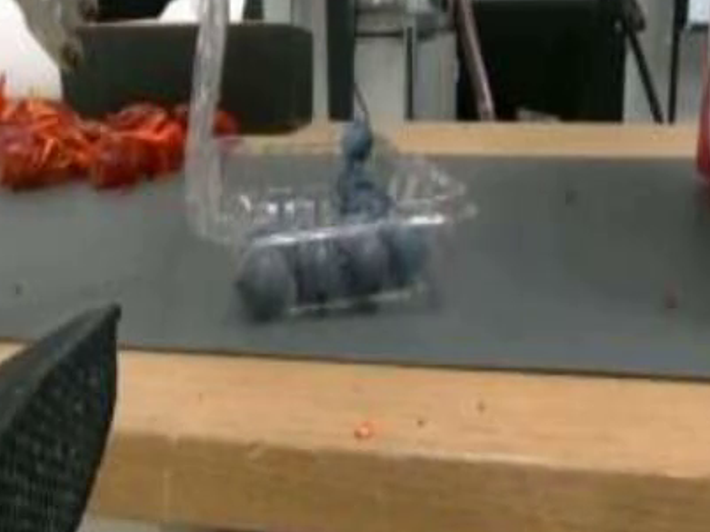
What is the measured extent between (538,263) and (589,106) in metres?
2.12

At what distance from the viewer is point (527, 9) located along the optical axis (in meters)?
2.75

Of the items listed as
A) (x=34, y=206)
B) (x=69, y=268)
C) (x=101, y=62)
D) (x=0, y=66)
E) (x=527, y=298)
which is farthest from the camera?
(x=0, y=66)

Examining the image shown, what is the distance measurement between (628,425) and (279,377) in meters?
0.11

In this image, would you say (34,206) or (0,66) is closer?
(34,206)

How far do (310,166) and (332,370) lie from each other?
14.70 inches

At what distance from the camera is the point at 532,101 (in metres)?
2.78

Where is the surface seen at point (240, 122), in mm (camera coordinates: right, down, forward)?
(-106, -101, 814)

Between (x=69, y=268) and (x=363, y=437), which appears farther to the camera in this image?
(x=69, y=268)

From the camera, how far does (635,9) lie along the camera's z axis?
2184 mm

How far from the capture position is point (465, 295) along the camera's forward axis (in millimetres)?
345

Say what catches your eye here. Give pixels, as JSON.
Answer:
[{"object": "lid", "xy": [210, 11]}]

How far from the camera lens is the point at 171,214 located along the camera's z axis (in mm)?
495

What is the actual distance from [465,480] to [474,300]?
4.82 inches

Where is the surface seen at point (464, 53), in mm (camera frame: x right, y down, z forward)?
(354, -506, 2729)

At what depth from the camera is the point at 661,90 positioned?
8.729 feet

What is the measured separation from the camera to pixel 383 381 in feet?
0.89

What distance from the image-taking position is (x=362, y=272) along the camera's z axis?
0.33 m
